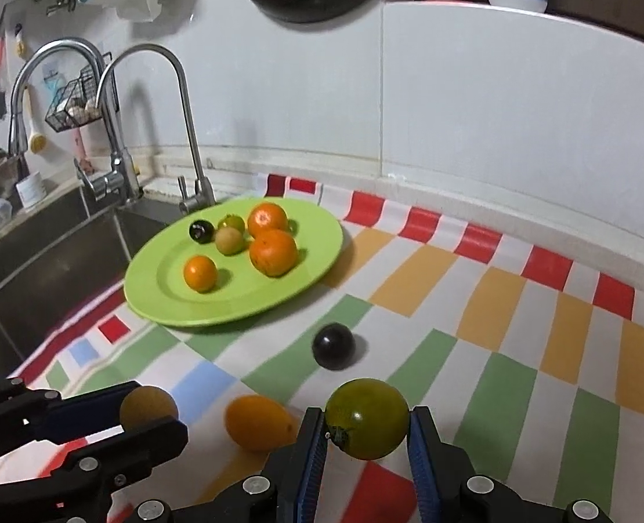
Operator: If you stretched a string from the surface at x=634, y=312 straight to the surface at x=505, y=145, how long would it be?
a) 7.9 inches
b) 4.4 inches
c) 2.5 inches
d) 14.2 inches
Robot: a
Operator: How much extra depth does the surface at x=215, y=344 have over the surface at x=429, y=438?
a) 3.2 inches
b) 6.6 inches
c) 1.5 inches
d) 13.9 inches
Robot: b
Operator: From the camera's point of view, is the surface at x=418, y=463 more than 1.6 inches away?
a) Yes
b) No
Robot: a
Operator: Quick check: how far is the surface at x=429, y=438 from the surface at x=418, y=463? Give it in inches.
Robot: 0.3 inches
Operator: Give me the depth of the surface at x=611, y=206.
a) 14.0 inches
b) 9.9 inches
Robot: b
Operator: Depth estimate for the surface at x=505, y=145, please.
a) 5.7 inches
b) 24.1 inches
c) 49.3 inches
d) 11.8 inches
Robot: d
